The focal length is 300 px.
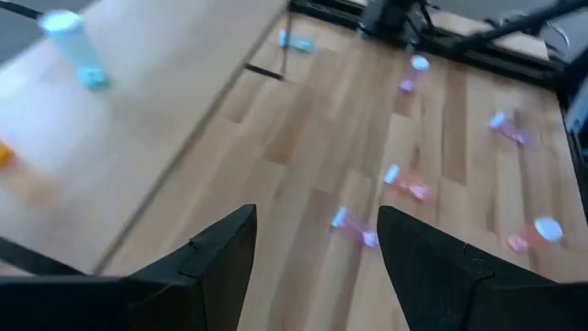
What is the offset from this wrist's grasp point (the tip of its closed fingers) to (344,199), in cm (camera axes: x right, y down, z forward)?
(5.7, 2.6, 30.6)

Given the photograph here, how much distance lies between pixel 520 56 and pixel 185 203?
0.712m

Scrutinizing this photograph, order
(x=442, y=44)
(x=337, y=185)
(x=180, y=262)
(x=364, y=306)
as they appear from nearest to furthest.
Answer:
(x=180, y=262) → (x=364, y=306) → (x=337, y=185) → (x=442, y=44)

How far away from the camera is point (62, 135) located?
0.811 feet

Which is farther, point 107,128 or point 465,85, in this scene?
point 465,85

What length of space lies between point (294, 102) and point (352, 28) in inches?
10.12

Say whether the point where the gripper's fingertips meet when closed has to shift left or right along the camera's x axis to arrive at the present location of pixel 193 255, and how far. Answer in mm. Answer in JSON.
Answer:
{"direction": "left", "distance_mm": 33}

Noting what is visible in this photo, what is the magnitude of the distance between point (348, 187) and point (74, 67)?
339 millimetres

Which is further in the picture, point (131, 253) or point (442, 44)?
point (442, 44)

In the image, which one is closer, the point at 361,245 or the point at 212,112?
the point at 212,112

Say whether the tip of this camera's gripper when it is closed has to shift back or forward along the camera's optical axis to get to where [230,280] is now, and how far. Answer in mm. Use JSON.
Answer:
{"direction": "back", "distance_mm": 35}

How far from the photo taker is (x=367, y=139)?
477mm

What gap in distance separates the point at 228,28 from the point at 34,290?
0.364 m

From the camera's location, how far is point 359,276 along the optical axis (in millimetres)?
363

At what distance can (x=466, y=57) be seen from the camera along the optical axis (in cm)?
60.4

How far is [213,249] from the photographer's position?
0.070 m

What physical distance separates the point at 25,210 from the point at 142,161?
8.4cm

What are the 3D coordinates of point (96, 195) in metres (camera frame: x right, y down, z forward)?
(-0.152, 0.021, 0.225)

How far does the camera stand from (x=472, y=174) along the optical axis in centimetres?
46.5

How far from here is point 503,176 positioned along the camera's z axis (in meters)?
0.468

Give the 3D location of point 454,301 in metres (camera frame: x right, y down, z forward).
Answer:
(0.035, 0.030, 0.065)

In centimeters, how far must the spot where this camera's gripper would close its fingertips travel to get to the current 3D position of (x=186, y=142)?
18.9

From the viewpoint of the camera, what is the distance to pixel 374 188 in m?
0.432

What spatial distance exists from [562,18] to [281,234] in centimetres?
59.6

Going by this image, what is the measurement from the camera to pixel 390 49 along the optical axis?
61.1cm

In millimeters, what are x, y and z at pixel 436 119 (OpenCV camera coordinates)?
(247, -84, 519)

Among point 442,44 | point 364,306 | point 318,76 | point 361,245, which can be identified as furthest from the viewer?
point 442,44
